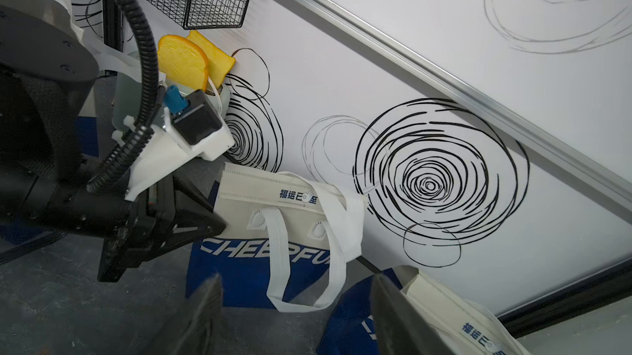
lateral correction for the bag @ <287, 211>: Left: 0.013 metres.
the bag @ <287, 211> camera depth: 0.294 metres.
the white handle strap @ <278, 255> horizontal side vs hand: Left.
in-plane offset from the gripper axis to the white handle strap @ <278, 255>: Left: 0.022 metres, down: 0.134 metres.
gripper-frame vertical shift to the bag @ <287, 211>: Down: 0.106 metres.
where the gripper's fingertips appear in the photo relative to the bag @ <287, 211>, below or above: Below.
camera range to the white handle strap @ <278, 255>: 0.274 metres.
